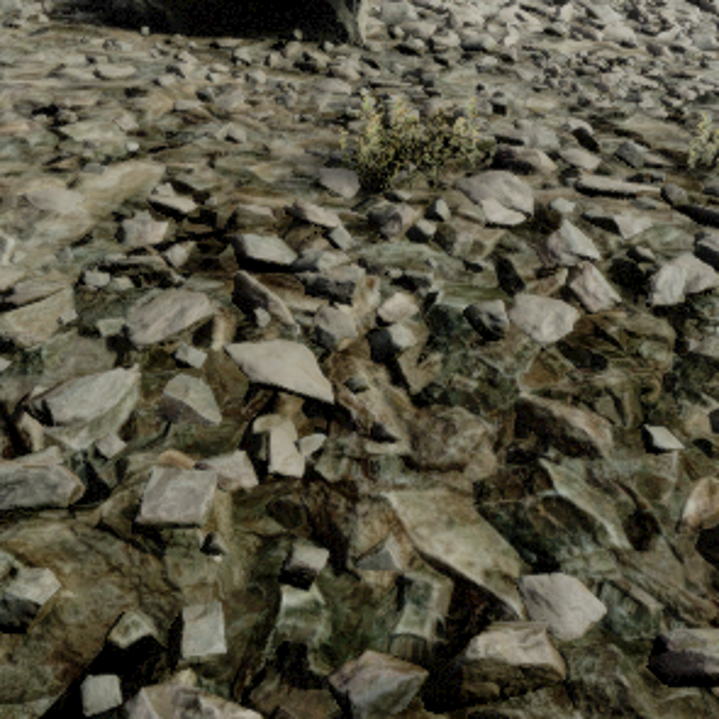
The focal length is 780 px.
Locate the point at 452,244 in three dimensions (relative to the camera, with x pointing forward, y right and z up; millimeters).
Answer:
(1866, 229, 286)

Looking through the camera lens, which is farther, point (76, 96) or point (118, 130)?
point (76, 96)

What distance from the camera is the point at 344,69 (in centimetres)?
293

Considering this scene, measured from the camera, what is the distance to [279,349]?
152 cm

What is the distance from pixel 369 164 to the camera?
2.13 m

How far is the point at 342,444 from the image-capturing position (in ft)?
4.41

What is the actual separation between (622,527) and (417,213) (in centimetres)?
109

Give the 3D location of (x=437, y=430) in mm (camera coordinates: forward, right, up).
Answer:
(1375, 139, -113)

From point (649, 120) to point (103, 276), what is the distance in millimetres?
2065

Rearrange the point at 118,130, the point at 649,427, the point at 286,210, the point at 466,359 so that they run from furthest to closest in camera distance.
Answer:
the point at 118,130, the point at 286,210, the point at 466,359, the point at 649,427

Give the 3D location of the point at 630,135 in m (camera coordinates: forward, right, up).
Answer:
(2.61, 0.96, 0.80)

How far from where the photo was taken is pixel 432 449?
4.38ft

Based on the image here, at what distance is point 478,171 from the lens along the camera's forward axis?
229cm

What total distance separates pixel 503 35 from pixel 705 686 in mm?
3443

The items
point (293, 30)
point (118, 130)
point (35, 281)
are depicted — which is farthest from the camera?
point (293, 30)

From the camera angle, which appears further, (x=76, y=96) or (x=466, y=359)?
(x=76, y=96)

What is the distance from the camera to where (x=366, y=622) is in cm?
108

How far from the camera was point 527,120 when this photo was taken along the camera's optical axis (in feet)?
8.49

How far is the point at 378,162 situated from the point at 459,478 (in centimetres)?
115

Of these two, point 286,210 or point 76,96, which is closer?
point 286,210

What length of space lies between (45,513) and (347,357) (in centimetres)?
57

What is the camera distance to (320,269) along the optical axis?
1.72m

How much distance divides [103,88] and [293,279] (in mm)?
1387
